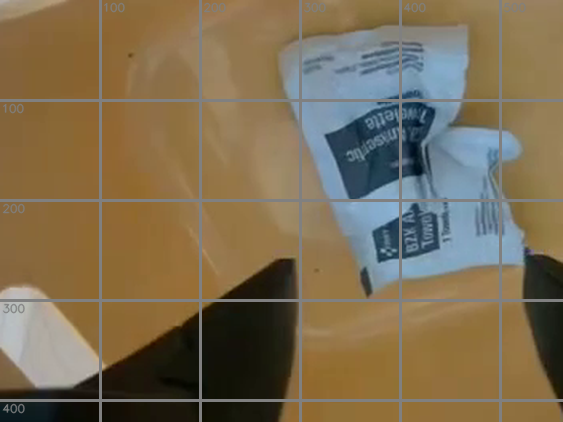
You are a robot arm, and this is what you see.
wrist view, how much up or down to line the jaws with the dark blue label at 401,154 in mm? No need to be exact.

up by 15

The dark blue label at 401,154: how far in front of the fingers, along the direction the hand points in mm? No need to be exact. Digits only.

38

